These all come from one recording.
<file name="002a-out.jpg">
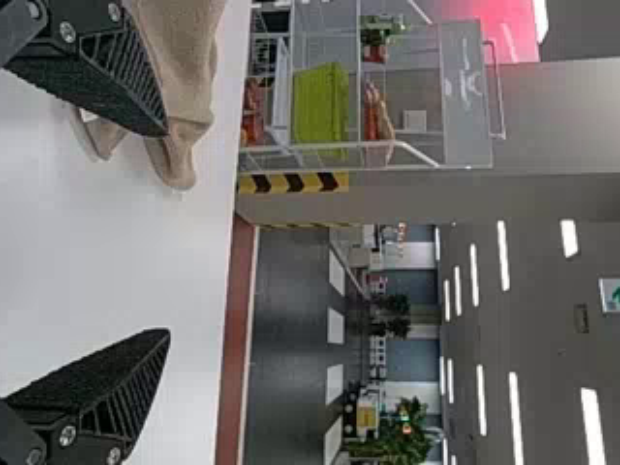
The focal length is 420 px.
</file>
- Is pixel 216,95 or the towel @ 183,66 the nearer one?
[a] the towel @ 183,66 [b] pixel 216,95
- [a]
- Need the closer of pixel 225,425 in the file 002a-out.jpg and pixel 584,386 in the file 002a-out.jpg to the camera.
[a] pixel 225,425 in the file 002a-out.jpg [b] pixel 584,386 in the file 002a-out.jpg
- [a]
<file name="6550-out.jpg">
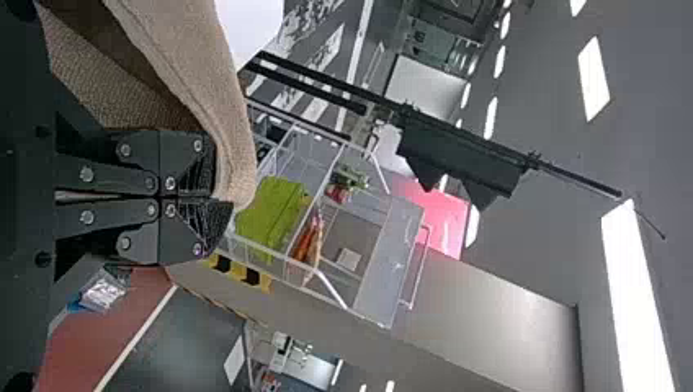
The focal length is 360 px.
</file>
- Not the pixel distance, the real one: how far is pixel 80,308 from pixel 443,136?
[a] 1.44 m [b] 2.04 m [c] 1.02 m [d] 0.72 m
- [b]
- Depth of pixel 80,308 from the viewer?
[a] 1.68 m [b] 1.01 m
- [a]
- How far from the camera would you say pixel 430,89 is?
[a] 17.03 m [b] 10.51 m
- [b]
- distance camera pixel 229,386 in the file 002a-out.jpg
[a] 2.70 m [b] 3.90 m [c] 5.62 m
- [a]
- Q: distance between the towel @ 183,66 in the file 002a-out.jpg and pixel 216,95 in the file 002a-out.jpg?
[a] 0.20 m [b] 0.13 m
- [b]
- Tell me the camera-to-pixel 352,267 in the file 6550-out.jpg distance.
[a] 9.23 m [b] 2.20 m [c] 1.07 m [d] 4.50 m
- [b]
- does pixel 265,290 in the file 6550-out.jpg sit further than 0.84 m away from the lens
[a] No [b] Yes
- [b]
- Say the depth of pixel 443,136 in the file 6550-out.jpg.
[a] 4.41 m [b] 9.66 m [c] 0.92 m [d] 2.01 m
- [d]
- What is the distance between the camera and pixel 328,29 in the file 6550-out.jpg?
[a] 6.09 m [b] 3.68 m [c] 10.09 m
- [b]
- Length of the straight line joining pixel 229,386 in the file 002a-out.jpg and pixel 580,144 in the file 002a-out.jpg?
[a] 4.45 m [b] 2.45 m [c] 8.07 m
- [b]
